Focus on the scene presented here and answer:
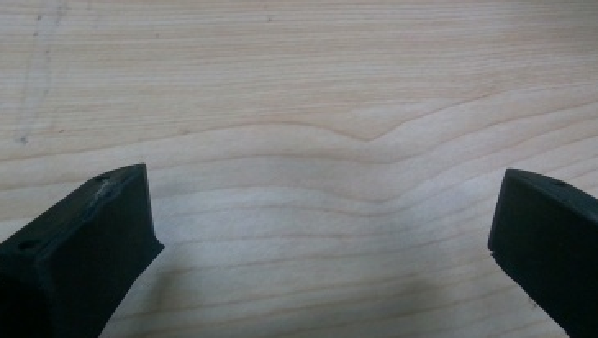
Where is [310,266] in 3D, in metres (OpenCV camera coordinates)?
(0.003, 0.029, 0.107)

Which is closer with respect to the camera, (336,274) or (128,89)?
(336,274)

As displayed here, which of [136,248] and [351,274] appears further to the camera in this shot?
[351,274]

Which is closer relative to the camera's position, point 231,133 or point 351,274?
point 351,274

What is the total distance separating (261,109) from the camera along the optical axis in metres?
0.135

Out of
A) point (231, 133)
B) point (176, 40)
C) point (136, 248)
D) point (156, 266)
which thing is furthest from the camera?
point (176, 40)

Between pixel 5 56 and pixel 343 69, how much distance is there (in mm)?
135

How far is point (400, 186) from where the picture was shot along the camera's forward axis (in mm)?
124

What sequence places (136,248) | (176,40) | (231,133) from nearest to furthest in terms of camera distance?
(136,248) < (231,133) < (176,40)

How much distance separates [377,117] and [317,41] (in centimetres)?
4.6

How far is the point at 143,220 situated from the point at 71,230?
0.073 feet

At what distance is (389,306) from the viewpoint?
0.341ft

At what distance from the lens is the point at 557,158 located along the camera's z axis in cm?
13.6

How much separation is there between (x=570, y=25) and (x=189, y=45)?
18.3cm

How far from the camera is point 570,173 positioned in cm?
13.3

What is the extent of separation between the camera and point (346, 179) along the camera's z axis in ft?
0.403

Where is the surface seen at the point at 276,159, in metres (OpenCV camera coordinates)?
(-0.008, -0.003, 0.124)

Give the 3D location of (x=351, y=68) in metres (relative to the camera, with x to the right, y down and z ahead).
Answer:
(0.022, -0.042, 0.150)

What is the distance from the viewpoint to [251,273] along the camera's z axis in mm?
105

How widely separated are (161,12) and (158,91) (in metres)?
0.047

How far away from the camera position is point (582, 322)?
6.2 cm

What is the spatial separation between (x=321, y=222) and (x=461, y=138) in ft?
0.213

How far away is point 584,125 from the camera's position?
145 mm
